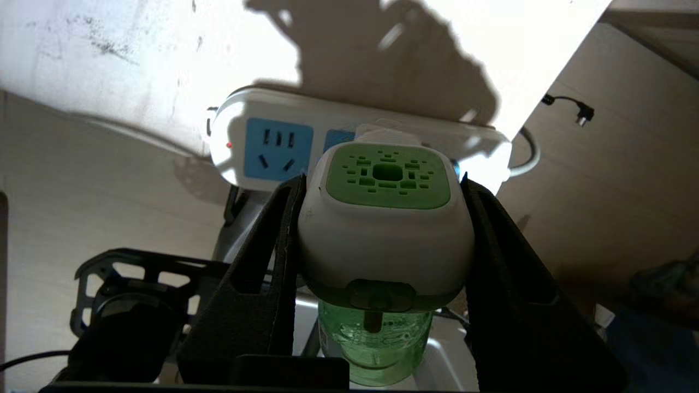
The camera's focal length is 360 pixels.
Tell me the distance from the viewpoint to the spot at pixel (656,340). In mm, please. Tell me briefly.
937 millimetres, roughly.
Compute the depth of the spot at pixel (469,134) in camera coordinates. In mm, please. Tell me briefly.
It's 218 millimetres away.
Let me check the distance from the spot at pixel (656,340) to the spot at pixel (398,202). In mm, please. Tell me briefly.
Around 1225 millimetres, point to point.
